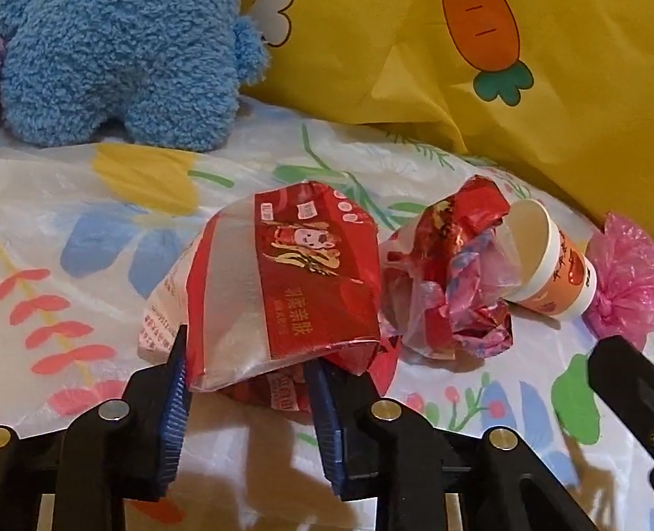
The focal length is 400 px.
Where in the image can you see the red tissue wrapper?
(295,281)

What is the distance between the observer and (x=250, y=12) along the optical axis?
0.274 metres

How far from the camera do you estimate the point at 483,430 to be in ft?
0.598

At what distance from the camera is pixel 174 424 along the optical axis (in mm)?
81

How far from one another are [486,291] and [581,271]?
129 millimetres

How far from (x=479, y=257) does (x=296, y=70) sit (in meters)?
0.215

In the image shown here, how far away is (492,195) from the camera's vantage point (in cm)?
16.5

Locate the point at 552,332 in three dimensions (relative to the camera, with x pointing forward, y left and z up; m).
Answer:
(0.269, -0.176, -0.053)

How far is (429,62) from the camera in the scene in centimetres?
34.0

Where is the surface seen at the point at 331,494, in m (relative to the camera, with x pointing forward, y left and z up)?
(0.133, -0.005, -0.087)

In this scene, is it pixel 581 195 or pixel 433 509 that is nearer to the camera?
pixel 433 509

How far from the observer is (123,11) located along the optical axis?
0.568 feet

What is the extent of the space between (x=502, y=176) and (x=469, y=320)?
0.861 ft

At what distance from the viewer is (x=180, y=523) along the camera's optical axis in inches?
4.07

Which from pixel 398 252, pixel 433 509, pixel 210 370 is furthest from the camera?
pixel 398 252

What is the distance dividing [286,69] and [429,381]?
9.89 inches

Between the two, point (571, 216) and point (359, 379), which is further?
point (571, 216)

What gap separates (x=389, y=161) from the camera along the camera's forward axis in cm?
32.4
